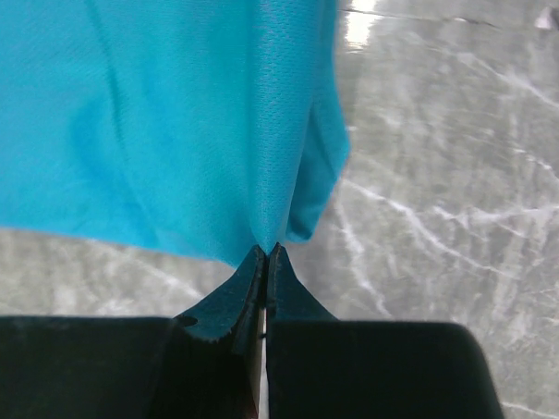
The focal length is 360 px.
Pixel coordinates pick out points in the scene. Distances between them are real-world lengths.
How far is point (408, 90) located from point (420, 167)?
1.53 inches

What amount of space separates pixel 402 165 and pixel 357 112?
0.035 meters

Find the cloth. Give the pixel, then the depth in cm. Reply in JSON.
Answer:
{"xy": [154, 109], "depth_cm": 18.4}

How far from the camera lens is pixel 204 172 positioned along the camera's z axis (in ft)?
0.612

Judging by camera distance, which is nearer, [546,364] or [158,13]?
[158,13]

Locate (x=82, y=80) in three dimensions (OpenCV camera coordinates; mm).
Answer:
(-100, -65, 184)

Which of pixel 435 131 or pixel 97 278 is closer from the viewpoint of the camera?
pixel 435 131

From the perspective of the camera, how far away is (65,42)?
178 millimetres

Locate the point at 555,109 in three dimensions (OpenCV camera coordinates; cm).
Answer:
(13.1, -4.7, 16.9)

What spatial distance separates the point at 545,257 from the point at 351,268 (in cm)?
10.3

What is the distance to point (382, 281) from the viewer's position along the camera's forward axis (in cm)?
20.6

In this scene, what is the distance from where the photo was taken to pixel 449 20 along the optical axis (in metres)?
0.162

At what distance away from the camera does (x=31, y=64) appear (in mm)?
182

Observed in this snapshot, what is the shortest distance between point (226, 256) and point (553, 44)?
18.4cm

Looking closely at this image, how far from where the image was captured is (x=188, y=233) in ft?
0.647

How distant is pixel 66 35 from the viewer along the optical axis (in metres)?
0.177

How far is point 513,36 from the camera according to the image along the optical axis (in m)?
0.161

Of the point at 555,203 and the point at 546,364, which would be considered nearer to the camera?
the point at 555,203
